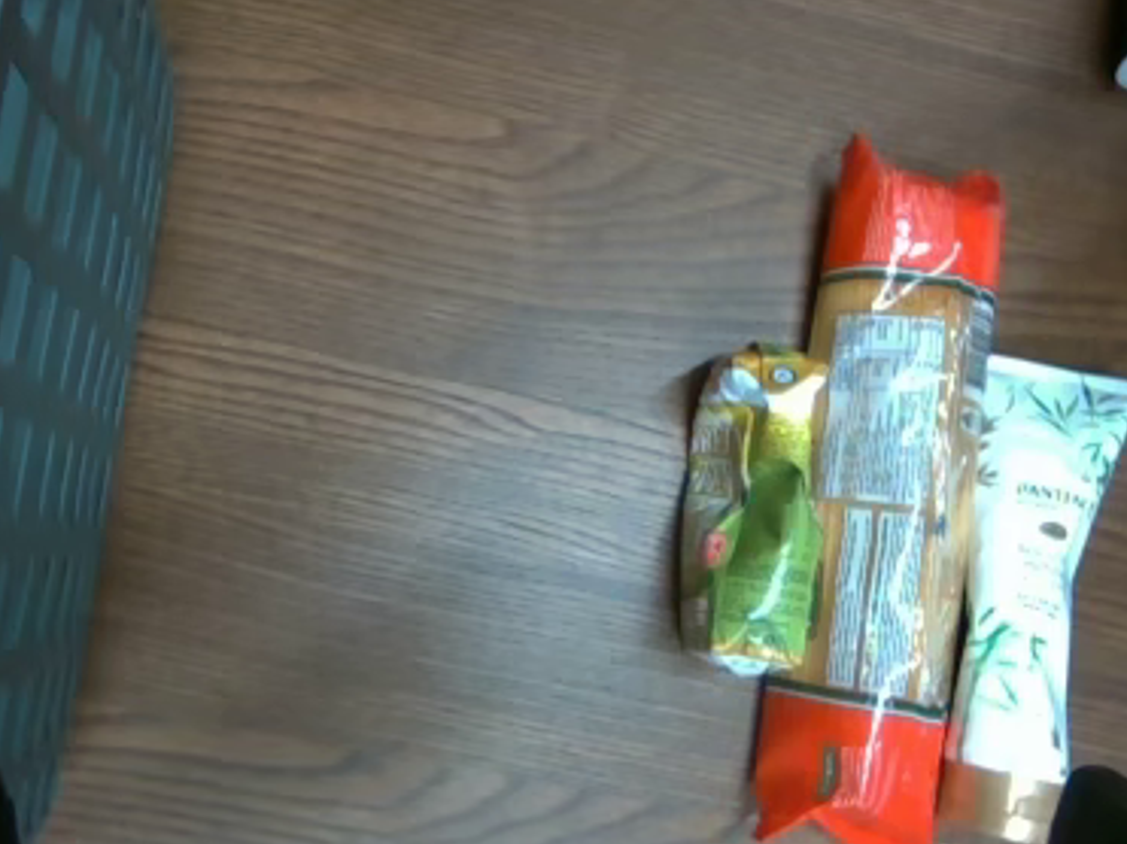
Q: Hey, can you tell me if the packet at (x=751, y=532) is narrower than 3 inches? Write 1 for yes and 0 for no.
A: 1
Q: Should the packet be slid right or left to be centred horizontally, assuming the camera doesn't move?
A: left
